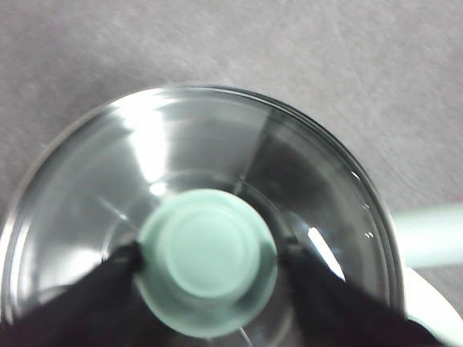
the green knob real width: 5 cm
